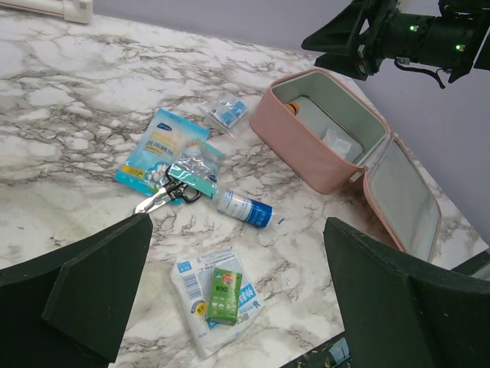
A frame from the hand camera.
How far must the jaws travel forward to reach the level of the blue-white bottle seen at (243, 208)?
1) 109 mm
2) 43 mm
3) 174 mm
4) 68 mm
3) 174 mm

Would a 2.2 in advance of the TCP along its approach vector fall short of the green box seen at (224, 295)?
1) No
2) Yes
1) No

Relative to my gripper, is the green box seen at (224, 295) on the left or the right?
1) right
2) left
2) left

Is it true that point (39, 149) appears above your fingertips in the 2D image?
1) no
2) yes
2) yes

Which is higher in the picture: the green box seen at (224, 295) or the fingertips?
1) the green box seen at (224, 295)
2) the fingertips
2) the fingertips

